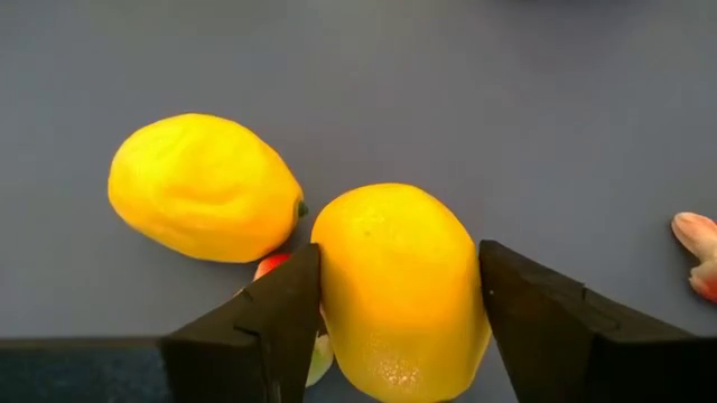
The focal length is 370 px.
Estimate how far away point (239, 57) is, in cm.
19.3
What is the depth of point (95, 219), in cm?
14.5
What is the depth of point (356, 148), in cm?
16.2
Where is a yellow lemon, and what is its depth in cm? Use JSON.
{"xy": [205, 189], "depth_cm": 10.8}
